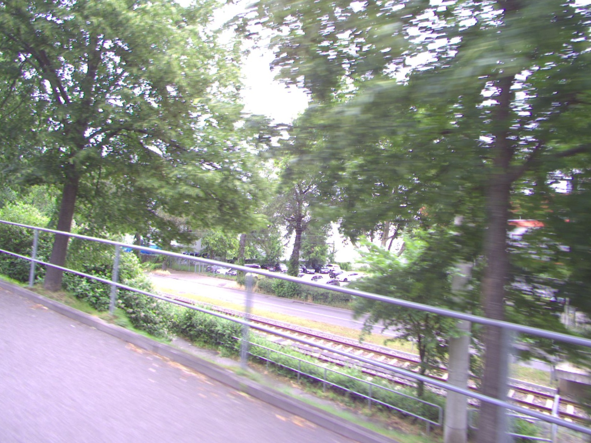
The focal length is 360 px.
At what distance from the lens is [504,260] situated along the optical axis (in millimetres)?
2976

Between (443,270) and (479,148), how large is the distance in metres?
1.40

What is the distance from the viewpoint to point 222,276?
164 ft

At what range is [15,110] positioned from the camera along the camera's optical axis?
774cm

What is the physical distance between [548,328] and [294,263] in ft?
107

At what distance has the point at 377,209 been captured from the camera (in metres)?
4.61

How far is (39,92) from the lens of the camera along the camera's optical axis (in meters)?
7.66

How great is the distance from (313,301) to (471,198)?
31.1 meters

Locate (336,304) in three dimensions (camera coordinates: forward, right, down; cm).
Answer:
(3237, 366, 713)

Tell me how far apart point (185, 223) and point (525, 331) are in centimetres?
670

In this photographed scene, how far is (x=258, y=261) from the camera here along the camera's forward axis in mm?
65584

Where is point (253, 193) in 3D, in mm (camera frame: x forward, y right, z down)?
(6351, -726, -456)

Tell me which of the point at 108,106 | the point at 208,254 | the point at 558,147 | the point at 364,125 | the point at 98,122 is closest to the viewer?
the point at 364,125

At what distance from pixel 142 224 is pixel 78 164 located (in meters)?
2.13

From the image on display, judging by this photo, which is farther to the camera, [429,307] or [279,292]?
[279,292]

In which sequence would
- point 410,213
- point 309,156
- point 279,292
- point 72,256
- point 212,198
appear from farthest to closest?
point 279,292 → point 72,256 → point 212,198 → point 410,213 → point 309,156

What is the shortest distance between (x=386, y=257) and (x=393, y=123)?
796 cm

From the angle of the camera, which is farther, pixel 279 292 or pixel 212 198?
pixel 279 292

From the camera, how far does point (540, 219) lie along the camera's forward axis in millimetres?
3492

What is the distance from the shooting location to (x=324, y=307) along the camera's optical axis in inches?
1293

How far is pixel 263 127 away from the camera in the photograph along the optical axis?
3699mm

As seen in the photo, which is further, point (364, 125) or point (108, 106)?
point (108, 106)

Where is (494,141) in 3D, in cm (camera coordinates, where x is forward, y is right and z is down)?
(295, 161, -62)
